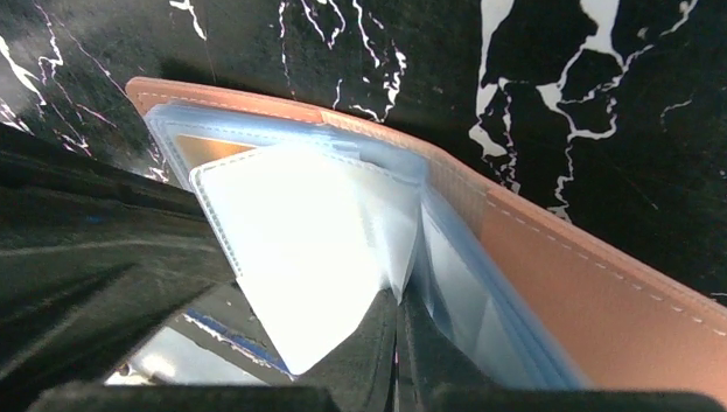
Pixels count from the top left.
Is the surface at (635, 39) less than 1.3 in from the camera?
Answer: No
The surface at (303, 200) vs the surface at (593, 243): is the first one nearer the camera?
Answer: No
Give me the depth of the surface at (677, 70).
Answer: About 2.6 in
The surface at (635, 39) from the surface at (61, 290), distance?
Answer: About 4.3 in
